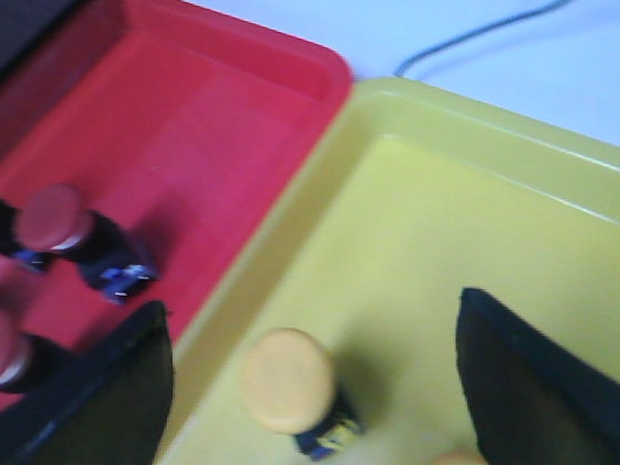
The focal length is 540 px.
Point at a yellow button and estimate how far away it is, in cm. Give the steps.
Pixel: (289, 388)
Edge pixels: (252, 346), (323, 417)
Span in pixels = √((323 − 252)² + (417 − 346)²) = 100 px
Actual span ≈ 3.7 cm
Depth = focal length × actual span / span in pixels = 540 × 3.7 / 100 = 20.0 cm
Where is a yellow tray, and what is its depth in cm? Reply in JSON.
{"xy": [433, 192], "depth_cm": 31.1}
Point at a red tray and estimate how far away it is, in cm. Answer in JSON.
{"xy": [184, 112], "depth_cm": 39.9}
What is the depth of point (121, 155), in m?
0.392
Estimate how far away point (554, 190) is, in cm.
29.0
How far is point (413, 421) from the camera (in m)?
0.253
